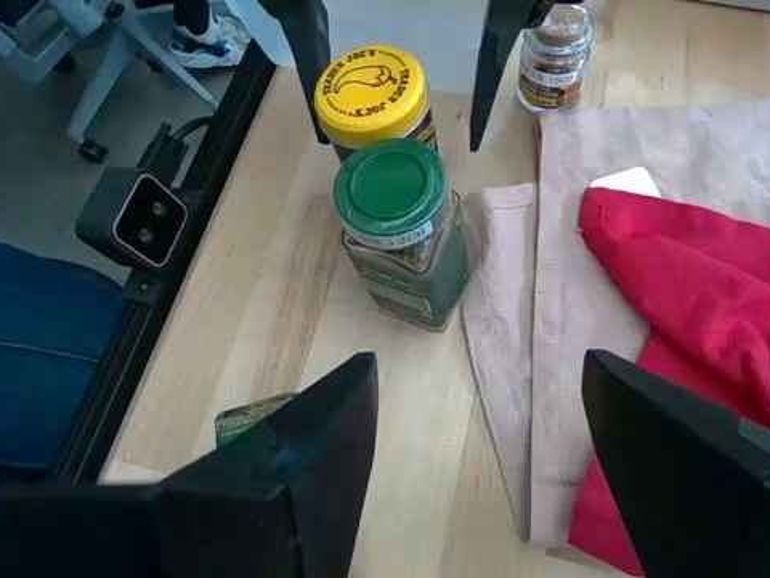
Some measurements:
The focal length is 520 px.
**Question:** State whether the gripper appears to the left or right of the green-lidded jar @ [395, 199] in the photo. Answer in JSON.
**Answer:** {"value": "right"}

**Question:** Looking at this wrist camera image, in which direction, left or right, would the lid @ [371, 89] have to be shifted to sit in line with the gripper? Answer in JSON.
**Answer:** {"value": "right"}

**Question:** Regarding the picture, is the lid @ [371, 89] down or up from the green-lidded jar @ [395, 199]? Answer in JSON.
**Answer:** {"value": "up"}

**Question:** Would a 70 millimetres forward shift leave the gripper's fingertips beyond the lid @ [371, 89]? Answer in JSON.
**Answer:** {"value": false}

